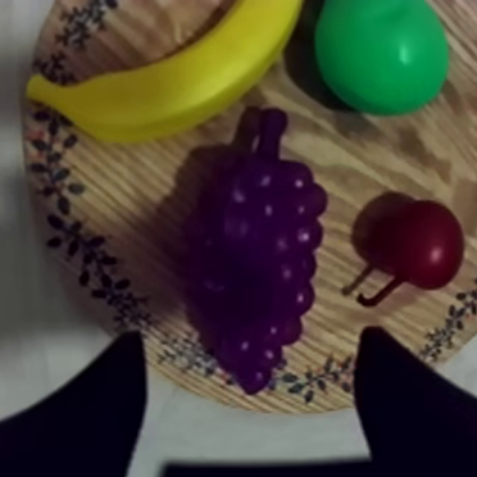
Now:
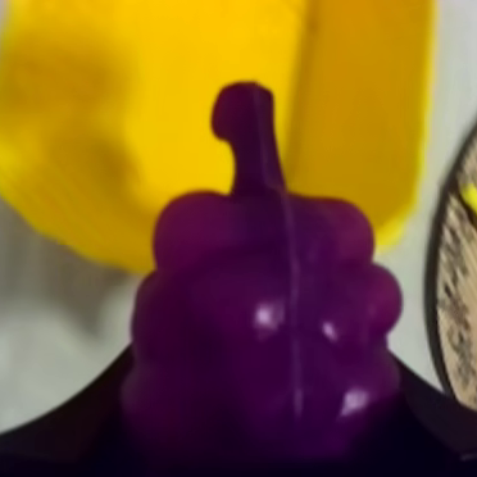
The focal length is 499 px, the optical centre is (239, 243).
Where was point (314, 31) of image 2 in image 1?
out of view
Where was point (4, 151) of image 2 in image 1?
out of view
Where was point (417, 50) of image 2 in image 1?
out of view
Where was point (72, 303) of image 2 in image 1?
out of view
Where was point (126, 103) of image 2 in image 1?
out of view
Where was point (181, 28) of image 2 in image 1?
out of view
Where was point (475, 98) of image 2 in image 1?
out of view
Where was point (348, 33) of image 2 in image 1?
out of view
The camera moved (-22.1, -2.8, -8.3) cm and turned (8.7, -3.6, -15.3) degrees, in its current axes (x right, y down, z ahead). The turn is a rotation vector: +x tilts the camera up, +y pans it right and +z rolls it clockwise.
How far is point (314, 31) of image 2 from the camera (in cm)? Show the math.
Match in image 1: out of view, so can't triangulate
Estimated depth ≈ 30.9 cm
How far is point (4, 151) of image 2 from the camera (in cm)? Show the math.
Match in image 1: out of view, so can't triangulate
Estimated depth ≈ 19.0 cm
